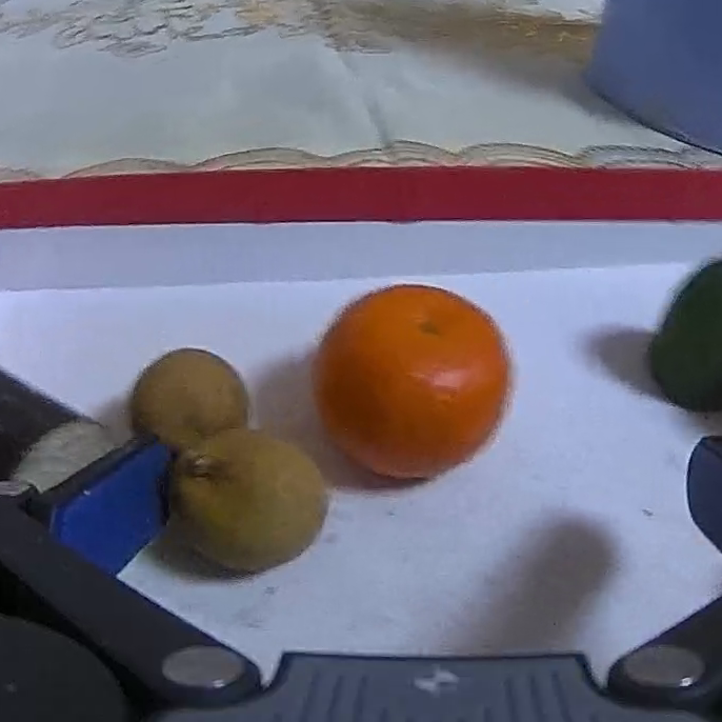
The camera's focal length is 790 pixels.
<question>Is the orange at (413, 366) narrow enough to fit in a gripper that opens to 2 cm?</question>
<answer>no</answer>
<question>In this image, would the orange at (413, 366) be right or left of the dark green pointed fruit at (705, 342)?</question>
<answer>left</answer>
